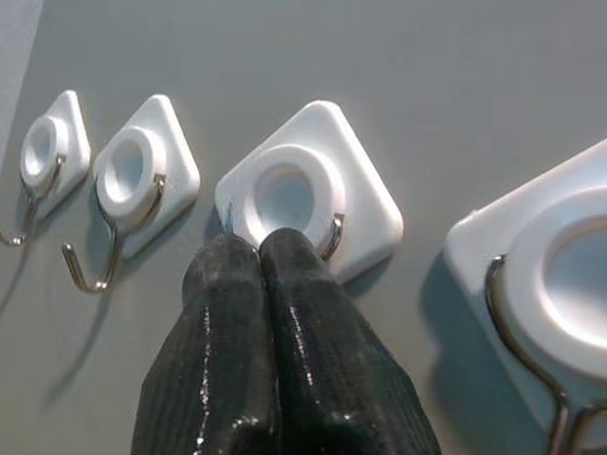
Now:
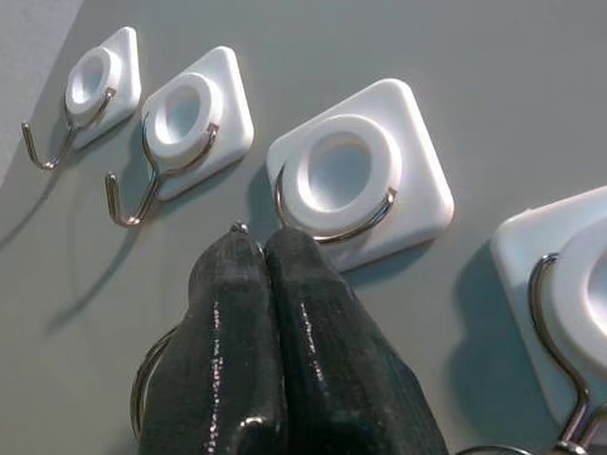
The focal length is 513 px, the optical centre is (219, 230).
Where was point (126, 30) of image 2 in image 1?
[67, 94]
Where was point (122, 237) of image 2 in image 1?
[97, 302]
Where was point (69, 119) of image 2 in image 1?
[28, 191]
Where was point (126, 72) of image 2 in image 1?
[73, 136]
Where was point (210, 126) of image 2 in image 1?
[156, 177]
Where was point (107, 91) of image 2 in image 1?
[57, 158]
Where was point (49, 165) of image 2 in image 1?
[16, 241]
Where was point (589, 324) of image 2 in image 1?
[550, 323]
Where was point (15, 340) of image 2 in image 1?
[15, 423]
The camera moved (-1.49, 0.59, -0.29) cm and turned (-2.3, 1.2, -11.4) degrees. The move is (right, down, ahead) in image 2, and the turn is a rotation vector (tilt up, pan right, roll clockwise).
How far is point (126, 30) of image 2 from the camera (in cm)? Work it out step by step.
In image 1: (67, 94)
Lens distortion: small
Corrected for the turn = (67, 94) rotated by (2.3, -1.2, 11.4) degrees = (86, 42)
Disparity in x = 86 - 126 = -40 px
Pixels from centre = 86 - 219 = -133 px
Depth = (focal length * move right - pixels from centre * move ahead) / disparity = (513 * (-1.49) - (-133) * (-0.29)) / (-40) = (-764.37 - 38.57) / (-40) = -802.94 / (-40) = 20.1 cm
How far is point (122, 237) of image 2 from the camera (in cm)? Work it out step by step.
In image 1: (97, 302)
Lens distortion: small
Corrected for the turn = (97, 302) rotated by (2.3, -1.2, 11.4) degrees = (76, 255)
Disparity in x = 76 - 122 = -46 px
Pixels from centre = 76 - 219 = -143 px
Depth = (focal length * move right - pixels from centre * move ahead) / disparity = (513 * (-1.49) - (-143) * (-0.29)) / (-46) = (-764.37 - 41.47) / (-46) = -805.84 / (-46) = 17.5 cm
